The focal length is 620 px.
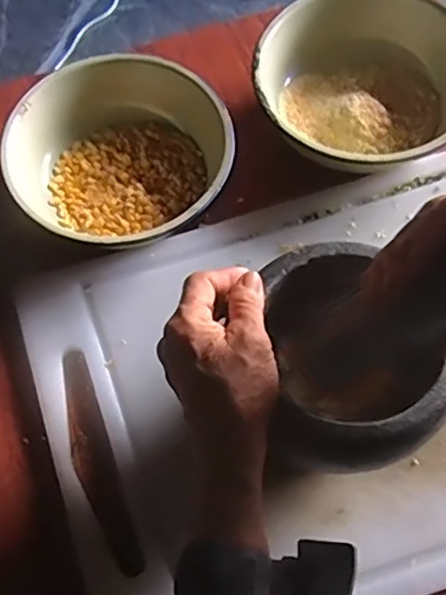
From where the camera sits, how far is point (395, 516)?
438 millimetres

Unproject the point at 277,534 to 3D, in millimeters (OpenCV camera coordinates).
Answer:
(37, 162, 409)

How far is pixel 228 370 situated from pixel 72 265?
9.05 inches

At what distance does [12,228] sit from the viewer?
52.7cm

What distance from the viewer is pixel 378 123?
1.956ft

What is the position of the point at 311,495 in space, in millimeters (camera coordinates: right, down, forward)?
(63, 142, 434)

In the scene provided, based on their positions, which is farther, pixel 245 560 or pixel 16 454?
pixel 16 454

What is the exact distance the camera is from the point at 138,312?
1.643 feet

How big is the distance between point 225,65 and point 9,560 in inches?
19.73

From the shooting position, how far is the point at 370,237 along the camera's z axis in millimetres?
549

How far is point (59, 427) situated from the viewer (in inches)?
18.01

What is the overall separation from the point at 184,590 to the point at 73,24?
1266 mm

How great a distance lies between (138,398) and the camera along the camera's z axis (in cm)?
46.9

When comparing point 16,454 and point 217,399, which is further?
point 16,454

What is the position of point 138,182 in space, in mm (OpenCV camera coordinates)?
(-76, -100, 562)

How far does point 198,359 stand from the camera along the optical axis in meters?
0.35

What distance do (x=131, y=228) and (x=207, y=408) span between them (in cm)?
23.7

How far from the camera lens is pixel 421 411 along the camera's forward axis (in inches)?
14.45

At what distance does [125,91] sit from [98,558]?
39.7 cm

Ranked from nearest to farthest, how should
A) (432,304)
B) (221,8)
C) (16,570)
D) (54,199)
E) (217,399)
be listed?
1. (432,304)
2. (217,399)
3. (16,570)
4. (54,199)
5. (221,8)

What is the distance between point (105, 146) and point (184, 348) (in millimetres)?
301

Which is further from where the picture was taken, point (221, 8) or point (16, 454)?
point (221, 8)

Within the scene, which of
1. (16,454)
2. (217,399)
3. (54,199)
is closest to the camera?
(217,399)
